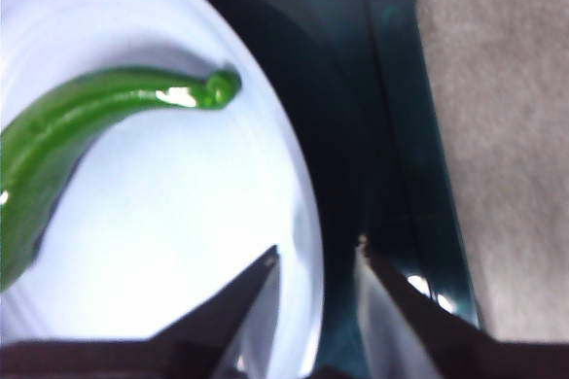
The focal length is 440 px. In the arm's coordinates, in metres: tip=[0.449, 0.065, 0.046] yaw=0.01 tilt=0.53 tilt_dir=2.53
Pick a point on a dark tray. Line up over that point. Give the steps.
Dark tray: pixel (321, 10)
Where the gripper would land: (322, 276)
Gap right in the picture ≈ -0.008 m
Gap up in the picture ≈ 0.077 m
Picture right, in the arm's axes = (cos(yaw), sin(yaw)) = (cos(0.01), sin(0.01)) = (1.000, 0.010)
Picture up, in the arm's axes = (-sin(yaw), cos(yaw)) = (-0.010, 1.000)
Move = gap right * picture right + gap up * picture up = -0.008 * (1.000, 0.010) + 0.077 * (-0.010, 1.000) = (-0.009, 0.077) m
Target = tip + move = (0.449, 0.065) + (-0.009, 0.077) = (0.440, 0.142) m
Distance to move = sqrt((-0.009)^2 + 0.077^2) = 0.078 m
Lined up already (within 0.02 m)? 0.078 >= 0.02, so no
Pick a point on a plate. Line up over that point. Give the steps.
Plate: pixel (178, 196)
Where the gripper would land: (322, 276)
Gap right in the picture ≈ -0.065 m
Gap up in the picture ≈ 0.017 m
Picture right, in the arm's axes = (cos(yaw), sin(yaw)) = (cos(0.01), sin(0.01)) = (1.000, 0.010)
Picture up, in the arm's axes = (-sin(yaw), cos(yaw)) = (-0.010, 1.000)
Move = gap right * picture right + gap up * picture up = -0.065 * (1.000, 0.010) + 0.017 * (-0.010, 1.000) = (-0.065, 0.016) m
Target = tip + move = (0.449, 0.065) + (-0.065, 0.016) = (0.384, 0.081) m
Distance to move = sqrt((-0.065)^2 + 0.016^2) = 0.067 m
Lined up already (within 0.02 m)? 0.067 >= 0.02, so no
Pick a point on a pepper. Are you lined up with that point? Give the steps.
Pepper: pixel (44, 143)
Where the gripper would land: (322, 276)
Gap right in the picture ≈ -0.099 m
Gap up in the picture ≈ 0.035 m
Picture right, in the arm's axes = (cos(yaw), sin(yaw)) = (cos(0.01), sin(0.01)) = (1.000, 0.010)
Picture up, in the arm's axes = (-sin(yaw), cos(yaw)) = (-0.010, 1.000)
Move = gap right * picture right + gap up * picture up = -0.099 * (1.000, 0.010) + 0.035 * (-0.010, 1.000) = (-0.099, 0.034) m
Target = tip + move = (0.449, 0.065) + (-0.099, 0.034) = (0.350, 0.099) m
Distance to move = sqrt((-0.099)^2 + 0.034^2) = 0.105 m
Lined up (within 0.02 m)? 0.105 >= 0.02, so no
